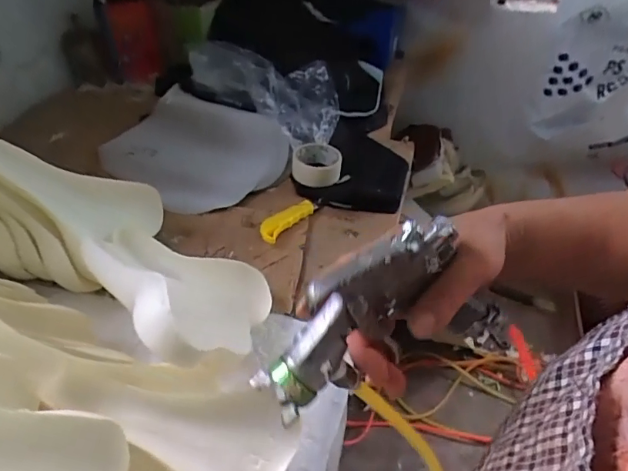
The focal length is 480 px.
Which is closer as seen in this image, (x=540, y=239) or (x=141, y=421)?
(x=540, y=239)

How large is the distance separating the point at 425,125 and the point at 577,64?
1.378ft

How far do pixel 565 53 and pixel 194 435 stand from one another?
1176 millimetres

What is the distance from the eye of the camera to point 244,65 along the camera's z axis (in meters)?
0.96

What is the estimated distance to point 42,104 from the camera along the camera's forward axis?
1.02 m

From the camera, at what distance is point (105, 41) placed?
1.10m

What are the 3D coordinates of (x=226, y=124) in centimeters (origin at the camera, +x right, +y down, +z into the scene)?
(-17.8, -22.6, 98.3)

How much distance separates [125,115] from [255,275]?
63.7cm

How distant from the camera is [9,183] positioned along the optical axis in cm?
63.6

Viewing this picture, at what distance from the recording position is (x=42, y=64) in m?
1.17

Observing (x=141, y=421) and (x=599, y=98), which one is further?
(x=599, y=98)

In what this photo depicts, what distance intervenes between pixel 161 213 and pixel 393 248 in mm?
580

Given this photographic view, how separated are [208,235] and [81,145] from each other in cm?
43.5

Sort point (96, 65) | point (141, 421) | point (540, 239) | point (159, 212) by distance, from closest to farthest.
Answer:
point (540, 239), point (141, 421), point (159, 212), point (96, 65)

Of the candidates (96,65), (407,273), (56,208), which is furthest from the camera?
(96,65)

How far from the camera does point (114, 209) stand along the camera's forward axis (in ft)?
2.30

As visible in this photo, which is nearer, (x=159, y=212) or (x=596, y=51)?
(x=159, y=212)

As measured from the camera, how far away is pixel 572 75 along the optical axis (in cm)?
121.1

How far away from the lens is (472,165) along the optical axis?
1657 mm

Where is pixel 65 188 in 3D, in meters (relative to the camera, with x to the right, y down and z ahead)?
(-0.342, -0.064, 0.664)

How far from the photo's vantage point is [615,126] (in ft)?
4.47

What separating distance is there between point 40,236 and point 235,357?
0.33 metres

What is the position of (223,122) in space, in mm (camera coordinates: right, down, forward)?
(-184, -229, 982)
